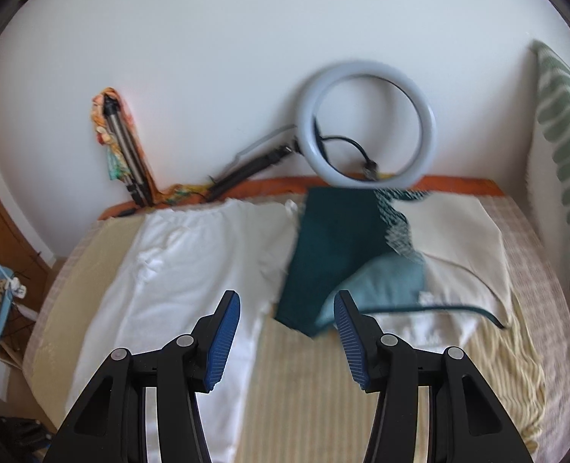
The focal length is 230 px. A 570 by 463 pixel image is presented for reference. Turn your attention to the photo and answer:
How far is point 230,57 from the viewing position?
320 millimetres

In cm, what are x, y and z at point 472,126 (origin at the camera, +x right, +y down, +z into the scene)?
(38.4, -21.8, 32.6)

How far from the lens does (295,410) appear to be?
18.6cm

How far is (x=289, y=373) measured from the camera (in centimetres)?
21.7

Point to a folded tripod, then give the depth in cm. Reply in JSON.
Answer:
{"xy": [132, 155], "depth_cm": 44.2}

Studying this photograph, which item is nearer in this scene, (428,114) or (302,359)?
(302,359)

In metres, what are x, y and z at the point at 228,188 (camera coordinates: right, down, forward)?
(-0.115, -0.089, 0.464)

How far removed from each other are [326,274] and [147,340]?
0.27m

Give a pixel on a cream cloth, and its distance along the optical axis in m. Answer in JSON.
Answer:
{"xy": [462, 241], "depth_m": 0.218}

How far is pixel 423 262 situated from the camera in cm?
22.1

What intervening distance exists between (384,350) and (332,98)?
39.8 centimetres

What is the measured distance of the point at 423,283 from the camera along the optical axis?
0.682 ft

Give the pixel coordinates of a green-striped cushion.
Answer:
(565, 142)

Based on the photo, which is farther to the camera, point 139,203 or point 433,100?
point 139,203

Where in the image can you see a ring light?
(368, 135)

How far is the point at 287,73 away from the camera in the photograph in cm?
33.7

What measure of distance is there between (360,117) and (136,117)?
0.48 metres

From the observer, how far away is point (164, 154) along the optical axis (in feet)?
1.59

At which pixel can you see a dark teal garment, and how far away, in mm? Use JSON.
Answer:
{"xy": [338, 249], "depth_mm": 257}

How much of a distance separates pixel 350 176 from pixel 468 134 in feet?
0.95

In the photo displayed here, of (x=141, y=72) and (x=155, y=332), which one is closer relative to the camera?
(x=155, y=332)

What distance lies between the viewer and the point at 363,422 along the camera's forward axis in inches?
6.38
